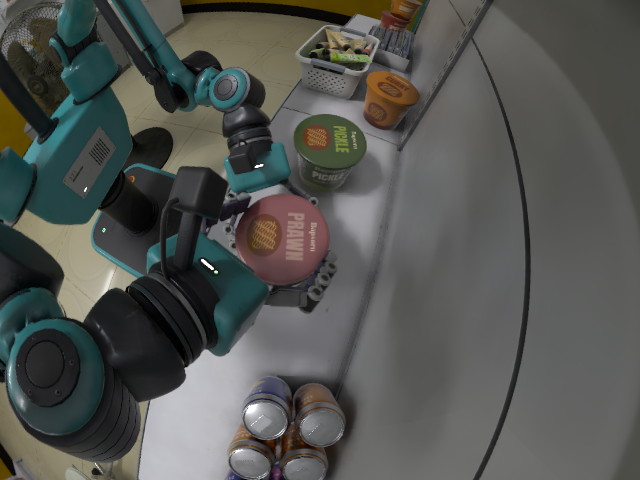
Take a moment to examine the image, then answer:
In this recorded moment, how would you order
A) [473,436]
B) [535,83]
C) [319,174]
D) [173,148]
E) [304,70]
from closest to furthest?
[473,436], [535,83], [319,174], [304,70], [173,148]

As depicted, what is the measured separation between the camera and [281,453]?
0.745 ft

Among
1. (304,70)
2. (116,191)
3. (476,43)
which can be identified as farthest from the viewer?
(116,191)

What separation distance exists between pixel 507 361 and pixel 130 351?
18.6 centimetres

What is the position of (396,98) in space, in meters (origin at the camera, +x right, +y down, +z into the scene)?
(0.161, -0.297, 0.431)

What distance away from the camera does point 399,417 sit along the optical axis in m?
0.159

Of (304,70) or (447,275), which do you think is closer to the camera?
(447,275)

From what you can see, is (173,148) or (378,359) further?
(173,148)

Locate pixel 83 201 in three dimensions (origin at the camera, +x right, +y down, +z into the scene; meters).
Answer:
(-0.651, -0.106, 0.431)

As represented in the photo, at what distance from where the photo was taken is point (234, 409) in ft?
1.031

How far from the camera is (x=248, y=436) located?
0.228 m

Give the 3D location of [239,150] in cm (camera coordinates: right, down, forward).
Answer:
(-8.5, -9.5, 23.4)

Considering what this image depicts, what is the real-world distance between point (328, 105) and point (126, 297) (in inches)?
23.10

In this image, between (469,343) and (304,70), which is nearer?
(469,343)

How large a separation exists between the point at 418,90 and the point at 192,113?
1455mm

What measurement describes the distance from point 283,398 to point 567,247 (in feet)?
1.017

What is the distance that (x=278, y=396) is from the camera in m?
0.247

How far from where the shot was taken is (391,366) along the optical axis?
0.219 metres

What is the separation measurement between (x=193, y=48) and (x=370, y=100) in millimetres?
2347

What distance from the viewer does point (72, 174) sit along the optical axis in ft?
1.187

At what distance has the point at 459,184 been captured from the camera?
21.1 cm

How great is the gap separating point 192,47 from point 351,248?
8.532 ft

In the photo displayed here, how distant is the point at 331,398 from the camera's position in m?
0.276
